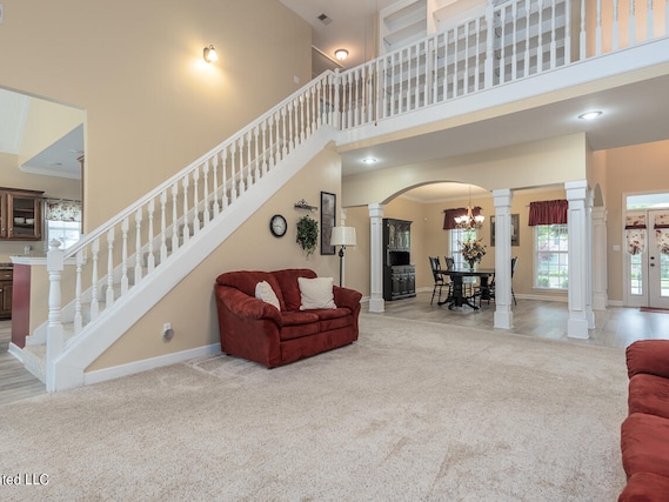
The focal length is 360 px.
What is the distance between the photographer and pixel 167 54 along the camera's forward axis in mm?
4389

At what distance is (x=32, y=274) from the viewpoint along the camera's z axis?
347 cm

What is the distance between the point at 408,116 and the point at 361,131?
772 millimetres

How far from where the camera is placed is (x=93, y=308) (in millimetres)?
2895

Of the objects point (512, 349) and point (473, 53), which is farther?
point (473, 53)

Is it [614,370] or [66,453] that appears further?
[614,370]

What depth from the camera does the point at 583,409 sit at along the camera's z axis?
2.55 metres

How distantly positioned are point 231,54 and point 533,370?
5459 mm

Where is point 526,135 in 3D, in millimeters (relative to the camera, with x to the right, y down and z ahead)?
(2501, -1507, 4806)

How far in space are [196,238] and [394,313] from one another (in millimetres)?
4137

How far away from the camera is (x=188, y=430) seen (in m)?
2.15

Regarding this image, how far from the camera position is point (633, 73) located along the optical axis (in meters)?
3.41

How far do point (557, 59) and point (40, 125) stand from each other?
7588 millimetres

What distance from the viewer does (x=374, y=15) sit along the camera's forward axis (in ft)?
21.2

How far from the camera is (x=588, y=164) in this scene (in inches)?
196

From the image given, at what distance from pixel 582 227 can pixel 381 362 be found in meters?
3.25

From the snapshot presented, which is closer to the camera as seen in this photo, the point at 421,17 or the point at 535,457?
the point at 535,457

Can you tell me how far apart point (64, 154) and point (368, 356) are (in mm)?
5360

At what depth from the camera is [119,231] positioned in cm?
382

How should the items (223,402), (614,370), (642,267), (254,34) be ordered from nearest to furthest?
(223,402) < (614,370) < (254,34) < (642,267)

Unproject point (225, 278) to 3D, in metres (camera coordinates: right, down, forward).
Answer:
(-1.15, 0.28, 3.74)

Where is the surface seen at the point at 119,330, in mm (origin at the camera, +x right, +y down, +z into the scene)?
(-1853, 688, 3043)

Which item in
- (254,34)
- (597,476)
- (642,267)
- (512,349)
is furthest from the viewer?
(642,267)
